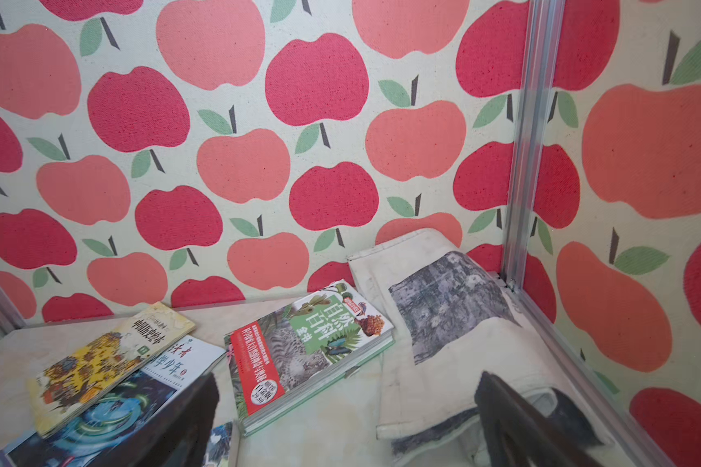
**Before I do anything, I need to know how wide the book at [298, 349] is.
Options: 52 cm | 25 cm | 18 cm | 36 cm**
25 cm

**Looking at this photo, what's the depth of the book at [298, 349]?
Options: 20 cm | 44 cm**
44 cm

